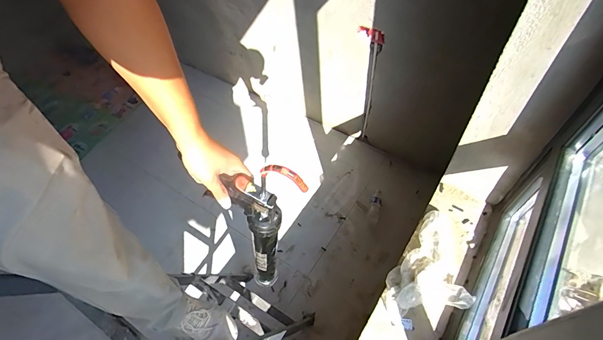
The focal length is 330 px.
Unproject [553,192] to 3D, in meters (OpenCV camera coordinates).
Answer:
(0.549, 0.049, 0.723)

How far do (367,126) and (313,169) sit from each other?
45.7 cm

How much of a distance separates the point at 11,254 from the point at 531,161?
1.209 meters

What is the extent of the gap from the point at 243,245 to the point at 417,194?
3.646 feet

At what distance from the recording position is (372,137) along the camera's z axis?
90.69 inches

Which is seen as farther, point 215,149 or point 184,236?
point 184,236

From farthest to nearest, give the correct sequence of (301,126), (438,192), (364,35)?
(301,126)
(364,35)
(438,192)

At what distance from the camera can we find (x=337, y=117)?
2272 mm

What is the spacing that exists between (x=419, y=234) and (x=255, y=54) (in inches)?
69.41

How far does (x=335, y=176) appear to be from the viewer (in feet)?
7.193

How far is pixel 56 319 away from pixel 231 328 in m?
1.463

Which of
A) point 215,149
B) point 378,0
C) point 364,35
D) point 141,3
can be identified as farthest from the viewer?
point 364,35

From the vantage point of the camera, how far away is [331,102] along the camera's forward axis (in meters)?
2.218

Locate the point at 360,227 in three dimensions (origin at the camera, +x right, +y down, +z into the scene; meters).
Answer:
(0.350, 0.342, 1.972)

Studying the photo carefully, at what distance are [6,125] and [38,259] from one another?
0.726 feet

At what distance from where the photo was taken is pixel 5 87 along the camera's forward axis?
0.397 m

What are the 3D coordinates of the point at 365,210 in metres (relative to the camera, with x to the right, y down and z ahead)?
(0.385, 0.246, 2.002)

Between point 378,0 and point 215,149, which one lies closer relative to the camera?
point 215,149

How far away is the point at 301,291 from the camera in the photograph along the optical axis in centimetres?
181.7

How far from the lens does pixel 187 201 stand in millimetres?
2260

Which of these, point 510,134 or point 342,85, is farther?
point 342,85

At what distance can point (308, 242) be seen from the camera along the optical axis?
6.484ft

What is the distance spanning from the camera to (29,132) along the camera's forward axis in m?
0.402
